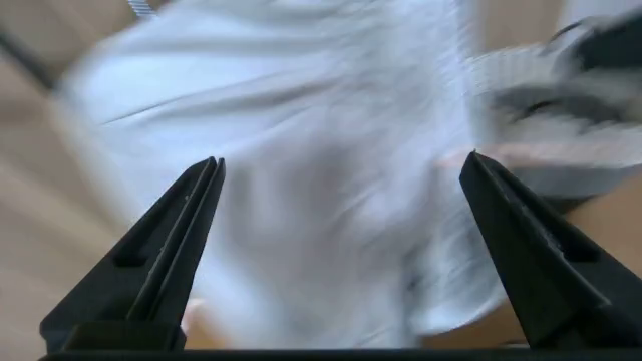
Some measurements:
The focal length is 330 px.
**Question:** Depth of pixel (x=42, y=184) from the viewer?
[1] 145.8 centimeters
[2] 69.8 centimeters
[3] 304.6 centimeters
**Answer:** 2

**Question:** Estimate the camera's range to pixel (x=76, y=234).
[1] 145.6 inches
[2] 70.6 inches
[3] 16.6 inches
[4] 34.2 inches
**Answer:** 4

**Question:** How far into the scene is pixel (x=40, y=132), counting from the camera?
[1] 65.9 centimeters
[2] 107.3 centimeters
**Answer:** 1

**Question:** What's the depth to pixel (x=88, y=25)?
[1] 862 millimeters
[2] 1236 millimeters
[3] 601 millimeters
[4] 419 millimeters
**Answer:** 3

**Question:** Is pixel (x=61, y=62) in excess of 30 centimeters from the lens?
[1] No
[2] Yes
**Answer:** 2

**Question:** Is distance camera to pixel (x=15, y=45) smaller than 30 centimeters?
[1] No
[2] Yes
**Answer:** 1

